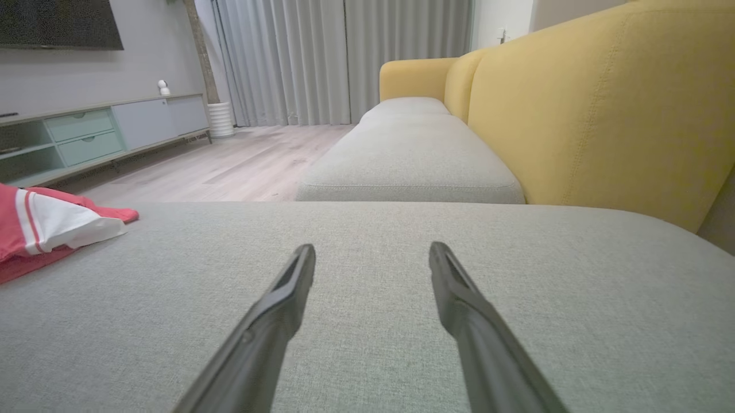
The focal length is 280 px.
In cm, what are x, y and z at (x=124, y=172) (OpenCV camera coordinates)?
(-191.7, -45.3, 217.8)

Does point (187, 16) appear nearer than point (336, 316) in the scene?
No

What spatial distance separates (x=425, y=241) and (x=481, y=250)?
63 millimetres

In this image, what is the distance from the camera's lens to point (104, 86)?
219.6cm

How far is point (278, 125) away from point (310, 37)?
1.171 m

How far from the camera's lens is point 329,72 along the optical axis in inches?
138.42

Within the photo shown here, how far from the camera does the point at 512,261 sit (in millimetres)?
299

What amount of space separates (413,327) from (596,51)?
1.910 ft

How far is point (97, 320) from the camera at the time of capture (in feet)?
0.825

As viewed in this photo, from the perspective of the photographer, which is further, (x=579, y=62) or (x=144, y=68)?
(x=144, y=68)

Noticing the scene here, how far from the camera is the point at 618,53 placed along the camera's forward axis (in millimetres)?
441

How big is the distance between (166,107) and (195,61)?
110.7cm

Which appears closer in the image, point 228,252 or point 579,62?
point 228,252

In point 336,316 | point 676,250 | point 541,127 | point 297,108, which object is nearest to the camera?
point 336,316

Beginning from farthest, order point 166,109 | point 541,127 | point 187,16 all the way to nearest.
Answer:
point 187,16 → point 166,109 → point 541,127

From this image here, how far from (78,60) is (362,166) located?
8.881ft

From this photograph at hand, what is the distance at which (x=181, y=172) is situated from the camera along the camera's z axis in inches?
81.35

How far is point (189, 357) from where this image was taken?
21.5 cm

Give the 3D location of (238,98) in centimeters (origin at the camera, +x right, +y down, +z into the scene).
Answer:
(-173.2, -176.4, 376.5)

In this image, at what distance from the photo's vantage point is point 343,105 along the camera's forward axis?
3.687 metres

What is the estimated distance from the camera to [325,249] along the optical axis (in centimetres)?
32.7

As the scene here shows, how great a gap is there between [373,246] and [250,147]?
2.794 meters

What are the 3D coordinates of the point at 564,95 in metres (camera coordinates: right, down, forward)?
(0.387, -0.264, 0.544)
